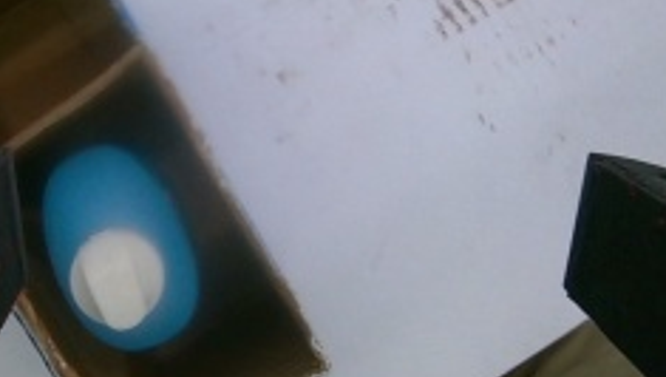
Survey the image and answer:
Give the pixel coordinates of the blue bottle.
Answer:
(114, 248)

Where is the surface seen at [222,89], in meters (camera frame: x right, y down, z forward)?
(-0.074, -0.067, 0.405)

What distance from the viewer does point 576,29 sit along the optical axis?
1.545 feet

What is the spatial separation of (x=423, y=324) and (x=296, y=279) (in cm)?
9.5

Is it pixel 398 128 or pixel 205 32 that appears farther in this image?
pixel 398 128

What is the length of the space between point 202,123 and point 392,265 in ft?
0.533

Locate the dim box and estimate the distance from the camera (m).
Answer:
(58, 77), 0.376 m

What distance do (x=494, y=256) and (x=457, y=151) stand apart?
0.078 metres

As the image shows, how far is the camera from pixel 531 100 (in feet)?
1.515

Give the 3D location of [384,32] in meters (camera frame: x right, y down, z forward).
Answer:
(0.034, -0.108, 0.430)

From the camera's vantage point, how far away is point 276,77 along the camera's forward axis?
414 mm

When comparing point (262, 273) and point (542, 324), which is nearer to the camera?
point (262, 273)

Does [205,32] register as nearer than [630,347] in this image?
No

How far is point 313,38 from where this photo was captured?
418mm

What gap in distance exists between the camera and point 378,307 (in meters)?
0.440

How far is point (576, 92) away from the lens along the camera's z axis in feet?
1.550

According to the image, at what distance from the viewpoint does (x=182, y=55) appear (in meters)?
0.397

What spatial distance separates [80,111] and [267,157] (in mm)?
128

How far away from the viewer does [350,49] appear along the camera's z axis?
1.395ft
